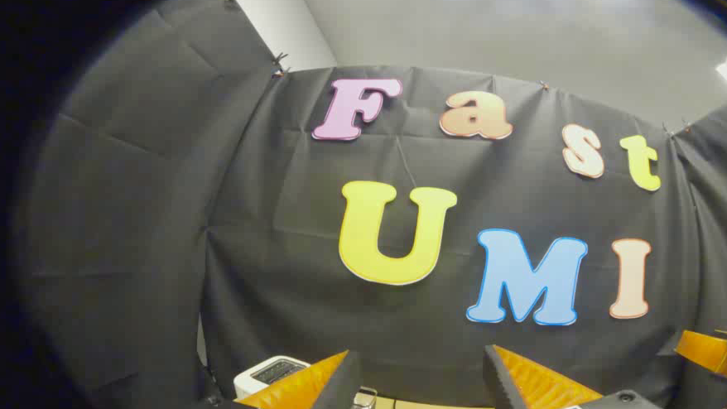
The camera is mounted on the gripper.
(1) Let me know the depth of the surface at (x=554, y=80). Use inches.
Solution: around 65.3 inches
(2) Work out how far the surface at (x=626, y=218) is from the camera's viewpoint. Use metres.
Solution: around 0.603 metres
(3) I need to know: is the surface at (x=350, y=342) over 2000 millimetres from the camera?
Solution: no
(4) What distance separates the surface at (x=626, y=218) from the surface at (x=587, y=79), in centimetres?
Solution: around 180.4 centimetres
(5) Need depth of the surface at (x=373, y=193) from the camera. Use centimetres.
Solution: around 85.5 centimetres
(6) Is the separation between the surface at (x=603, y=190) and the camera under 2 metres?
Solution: yes
